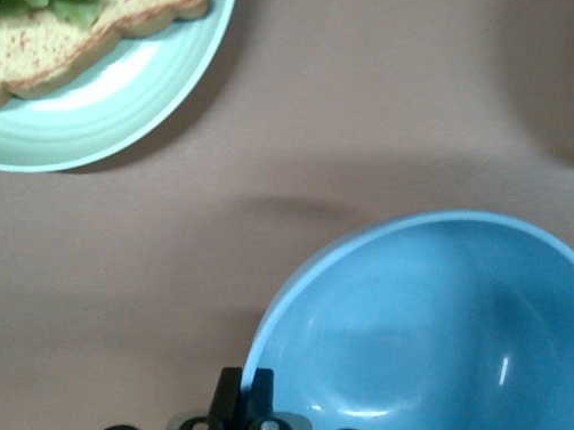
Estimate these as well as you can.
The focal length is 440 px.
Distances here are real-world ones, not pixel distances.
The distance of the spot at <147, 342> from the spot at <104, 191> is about 86 millimeters.
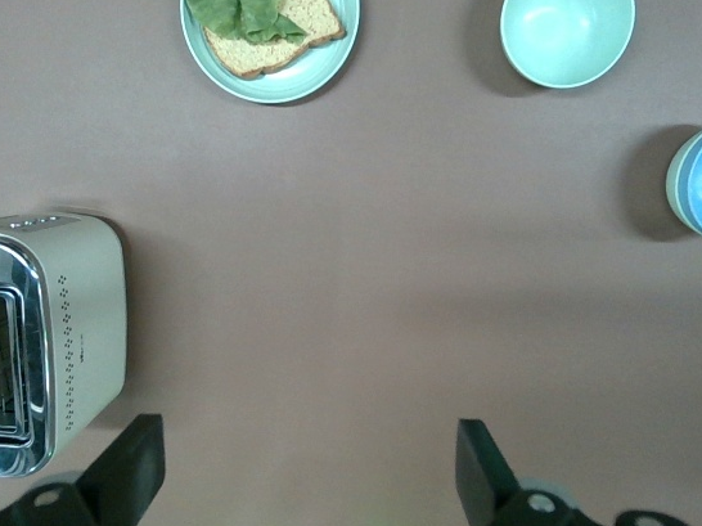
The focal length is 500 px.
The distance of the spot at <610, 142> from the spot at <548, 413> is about 347 millimeters.
